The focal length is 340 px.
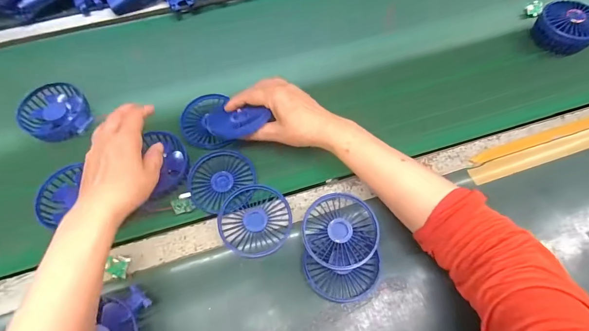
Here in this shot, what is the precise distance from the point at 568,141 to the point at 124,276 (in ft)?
1.868

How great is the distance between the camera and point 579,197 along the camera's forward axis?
0.420 metres

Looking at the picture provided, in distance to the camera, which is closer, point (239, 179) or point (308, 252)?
point (308, 252)

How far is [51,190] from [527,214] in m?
0.596

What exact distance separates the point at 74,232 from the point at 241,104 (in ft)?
0.768

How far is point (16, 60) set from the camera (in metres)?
0.614

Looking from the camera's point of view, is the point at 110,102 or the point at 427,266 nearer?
the point at 427,266

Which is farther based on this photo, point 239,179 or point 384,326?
point 239,179

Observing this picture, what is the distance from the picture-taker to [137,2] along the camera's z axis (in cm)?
59.6

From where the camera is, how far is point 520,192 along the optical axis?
0.425 meters

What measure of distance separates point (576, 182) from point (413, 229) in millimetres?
226

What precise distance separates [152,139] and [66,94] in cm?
16.1

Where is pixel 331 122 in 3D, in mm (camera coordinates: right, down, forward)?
(43, -50, 393)

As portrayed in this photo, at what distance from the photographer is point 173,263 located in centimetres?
40.6

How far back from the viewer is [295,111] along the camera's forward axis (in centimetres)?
39.9

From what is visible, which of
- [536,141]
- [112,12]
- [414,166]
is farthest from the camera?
[112,12]

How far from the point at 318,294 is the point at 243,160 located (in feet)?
0.638

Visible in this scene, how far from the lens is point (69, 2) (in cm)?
59.1

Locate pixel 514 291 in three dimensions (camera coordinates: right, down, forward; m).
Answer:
(0.180, 0.103, 0.279)

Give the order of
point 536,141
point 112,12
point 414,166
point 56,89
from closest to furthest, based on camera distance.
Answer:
point 414,166
point 536,141
point 56,89
point 112,12

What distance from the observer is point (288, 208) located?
0.424m

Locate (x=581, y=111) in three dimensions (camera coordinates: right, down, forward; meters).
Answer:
(0.386, -0.072, 0.457)

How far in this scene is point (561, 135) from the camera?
438 millimetres
